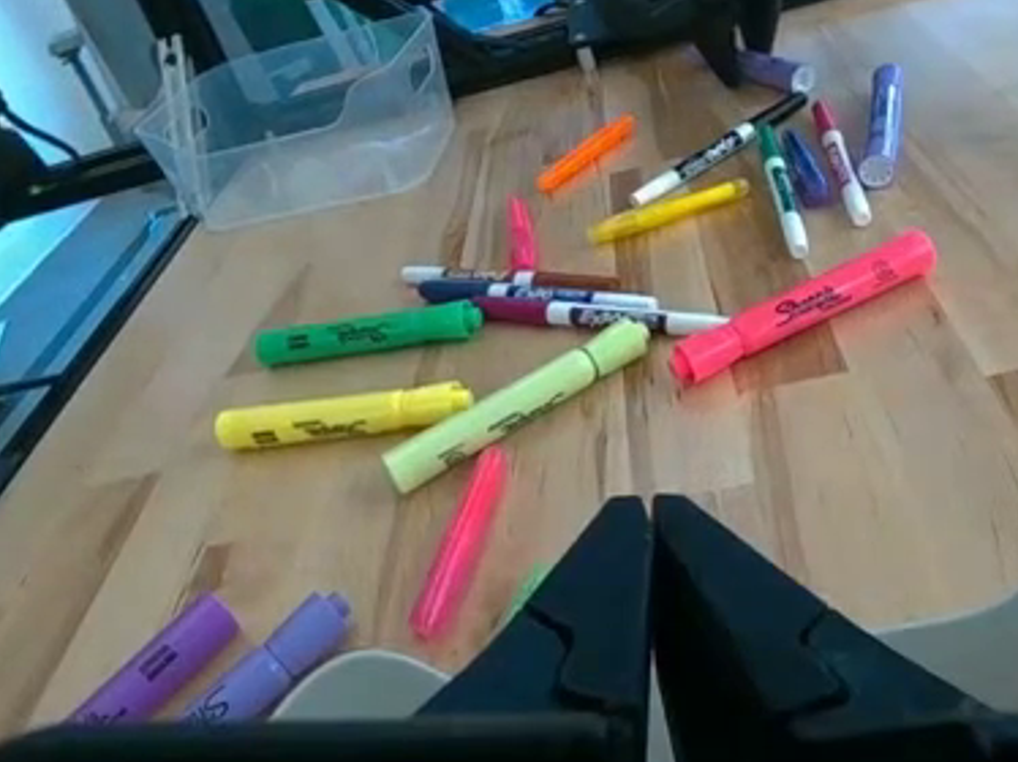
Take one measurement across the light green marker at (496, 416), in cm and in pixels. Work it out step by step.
Real size ≈ 12.1 cm
Edge pixels: (390, 476), (647, 332)
Size in the image = sqrt((647 - 390)^2 + (476 - 332)^2) = 295 px
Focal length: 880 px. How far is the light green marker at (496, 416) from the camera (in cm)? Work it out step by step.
Depth = focal length * real size / size in the image = 880 * 12.1 / 295 = 36.1 cm
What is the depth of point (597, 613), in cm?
7.3
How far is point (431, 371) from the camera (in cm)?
41.4
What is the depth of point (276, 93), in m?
0.709
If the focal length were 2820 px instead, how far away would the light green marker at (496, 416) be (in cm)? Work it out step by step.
Depth = focal length * real size / size in the image = 2820 * 12.1 / 295 = 115.7 cm
